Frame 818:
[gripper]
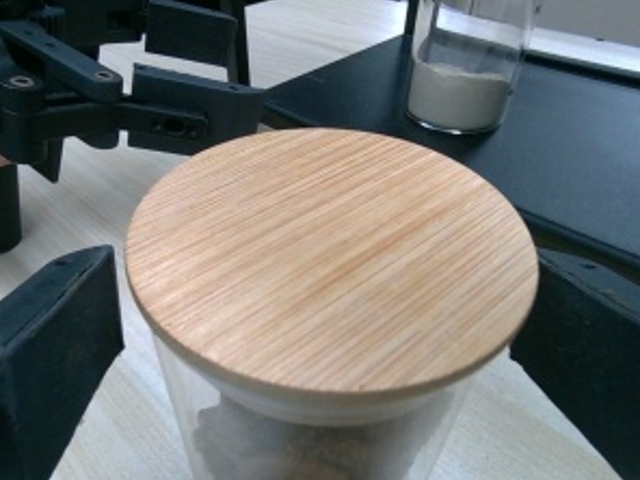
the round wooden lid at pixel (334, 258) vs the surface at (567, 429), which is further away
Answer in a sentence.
The more distant is the surface at (567, 429).

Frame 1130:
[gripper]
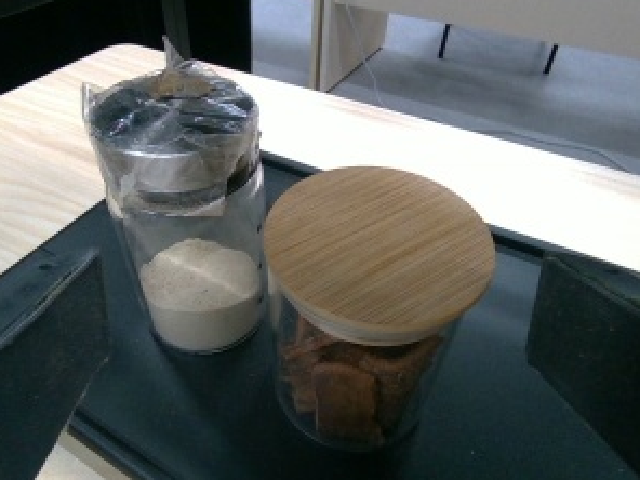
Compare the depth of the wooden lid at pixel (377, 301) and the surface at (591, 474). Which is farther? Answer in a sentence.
The surface at (591, 474), it's more distant.

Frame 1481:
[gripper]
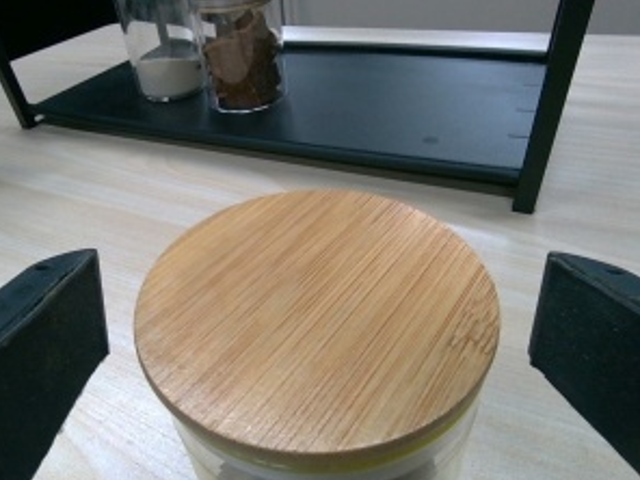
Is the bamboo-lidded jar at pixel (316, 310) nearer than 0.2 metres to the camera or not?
Yes

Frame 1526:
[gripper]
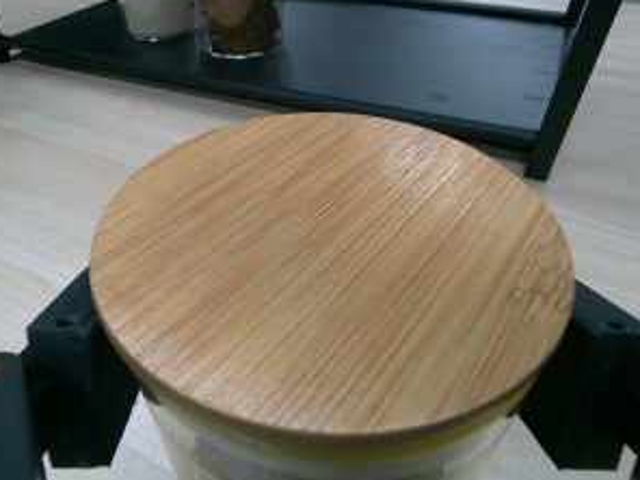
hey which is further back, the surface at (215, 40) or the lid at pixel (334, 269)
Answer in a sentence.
The more distant is the surface at (215, 40).

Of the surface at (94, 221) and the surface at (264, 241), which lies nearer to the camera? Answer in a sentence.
The surface at (264, 241) sits closer.

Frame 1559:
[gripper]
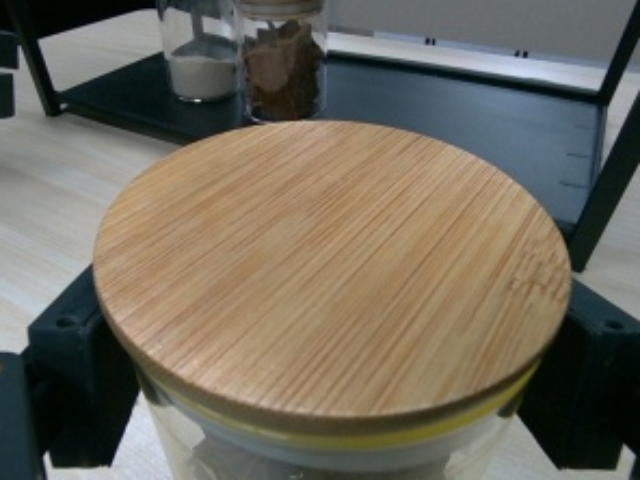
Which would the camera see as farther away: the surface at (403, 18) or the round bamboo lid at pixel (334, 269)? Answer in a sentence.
The surface at (403, 18) is further away.

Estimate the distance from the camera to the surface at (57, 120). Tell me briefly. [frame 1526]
0.271 metres or so.

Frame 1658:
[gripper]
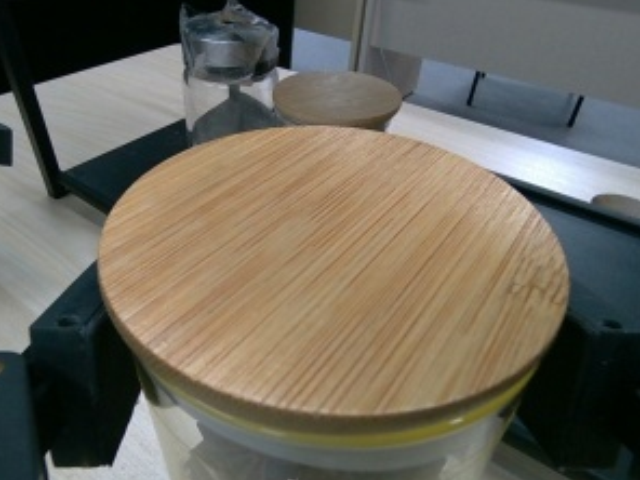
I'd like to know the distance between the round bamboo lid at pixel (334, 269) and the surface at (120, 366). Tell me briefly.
Somewhere around 0.040 metres.

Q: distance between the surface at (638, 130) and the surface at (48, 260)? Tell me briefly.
Somewhere around 2.423 metres.

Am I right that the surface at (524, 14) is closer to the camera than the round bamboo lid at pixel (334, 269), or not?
No

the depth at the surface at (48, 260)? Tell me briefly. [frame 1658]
Roughly 0.269 metres.

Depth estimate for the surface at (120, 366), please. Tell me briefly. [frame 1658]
Estimated at 0.071 metres.

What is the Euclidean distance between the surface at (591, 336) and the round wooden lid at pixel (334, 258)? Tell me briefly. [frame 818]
Around 0.042 metres.

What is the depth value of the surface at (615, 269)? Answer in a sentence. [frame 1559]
Its depth is about 0.243 metres.

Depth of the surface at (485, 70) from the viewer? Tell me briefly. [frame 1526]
Close to 0.302 metres.

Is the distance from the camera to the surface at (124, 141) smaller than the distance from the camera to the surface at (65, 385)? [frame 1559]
No

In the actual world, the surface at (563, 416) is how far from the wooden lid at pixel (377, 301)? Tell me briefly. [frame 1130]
approx 0.125 metres

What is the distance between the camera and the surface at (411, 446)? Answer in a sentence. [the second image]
That's 0.187 metres.

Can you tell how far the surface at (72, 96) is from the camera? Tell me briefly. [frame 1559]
Around 0.366 metres.

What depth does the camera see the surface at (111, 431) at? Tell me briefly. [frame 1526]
0.071 metres or so.

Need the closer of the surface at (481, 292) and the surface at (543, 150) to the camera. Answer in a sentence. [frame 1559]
The surface at (481, 292) is nearer the lens.

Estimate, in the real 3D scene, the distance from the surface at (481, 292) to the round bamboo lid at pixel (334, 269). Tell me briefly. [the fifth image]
0.017 metres or so.

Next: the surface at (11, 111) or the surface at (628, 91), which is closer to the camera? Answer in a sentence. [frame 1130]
The surface at (11, 111) is closer.

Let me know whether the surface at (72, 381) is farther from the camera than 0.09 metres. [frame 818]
No

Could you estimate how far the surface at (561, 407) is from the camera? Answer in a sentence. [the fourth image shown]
It's about 0.074 metres away.

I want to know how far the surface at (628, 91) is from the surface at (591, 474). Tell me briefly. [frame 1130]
Around 2.140 metres.

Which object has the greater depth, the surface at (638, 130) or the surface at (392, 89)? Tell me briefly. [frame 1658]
The surface at (638, 130).

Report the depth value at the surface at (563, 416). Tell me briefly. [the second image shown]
0.200 metres from the camera.

